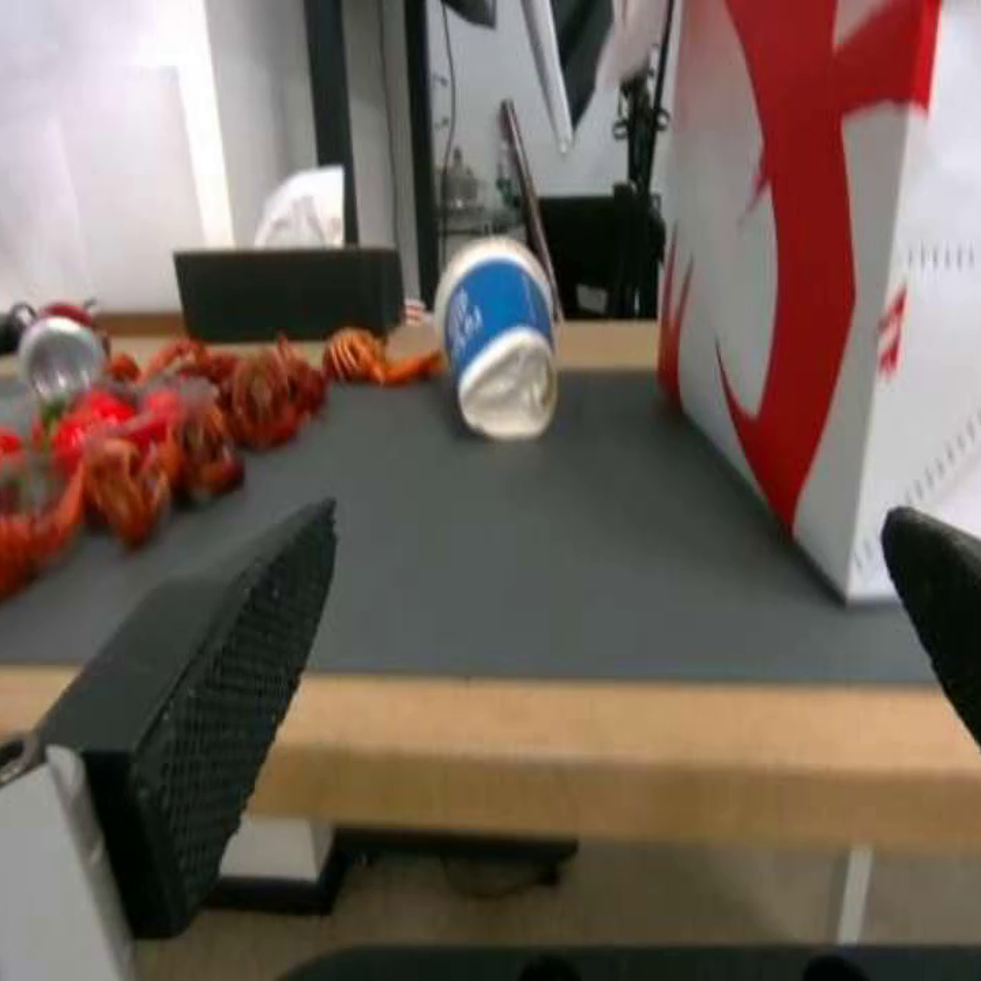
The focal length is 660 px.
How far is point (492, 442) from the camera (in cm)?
42.4
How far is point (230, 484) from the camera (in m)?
0.38
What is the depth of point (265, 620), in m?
0.10
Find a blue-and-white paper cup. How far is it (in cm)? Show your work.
Location: (492, 297)
Edges: (490, 239), (500, 437)
Apparent size = √((500 - 490)² + (437 - 239)²) = 198 px
Real size ≈ 13.2 cm
Depth = focal length · real size / apparent size = 660 · 13.2 / 198 = 44.0 cm
